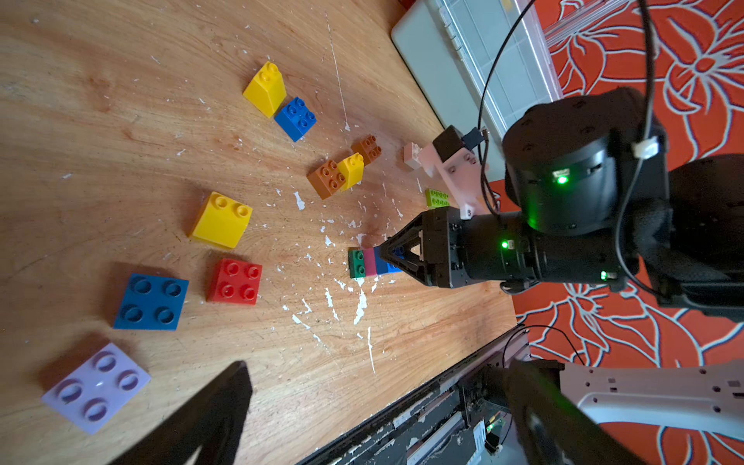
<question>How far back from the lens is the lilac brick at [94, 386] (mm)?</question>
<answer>143 mm</answer>
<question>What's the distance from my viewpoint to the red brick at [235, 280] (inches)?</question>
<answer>8.1 in</answer>
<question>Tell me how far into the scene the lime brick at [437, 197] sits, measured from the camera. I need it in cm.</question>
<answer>48.8 cm</answer>
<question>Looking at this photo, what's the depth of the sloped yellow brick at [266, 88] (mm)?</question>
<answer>252 mm</answer>
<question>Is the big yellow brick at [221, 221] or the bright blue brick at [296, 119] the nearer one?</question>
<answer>The big yellow brick</answer>
